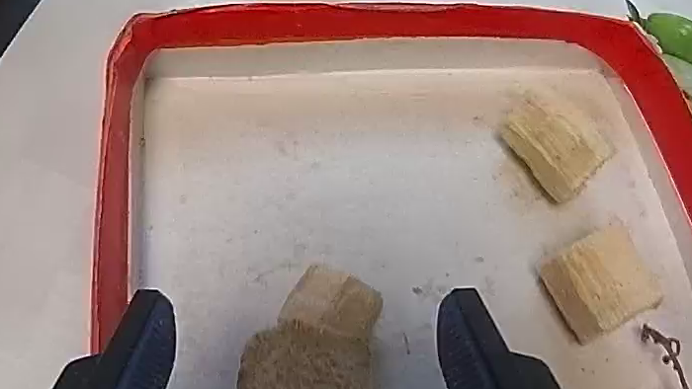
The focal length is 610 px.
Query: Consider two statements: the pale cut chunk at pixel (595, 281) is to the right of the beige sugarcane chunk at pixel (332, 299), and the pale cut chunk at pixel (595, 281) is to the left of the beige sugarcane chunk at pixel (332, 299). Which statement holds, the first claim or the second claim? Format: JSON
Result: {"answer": "the first claim"}
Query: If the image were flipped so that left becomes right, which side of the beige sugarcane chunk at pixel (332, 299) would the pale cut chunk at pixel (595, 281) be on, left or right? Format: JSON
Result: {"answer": "left"}
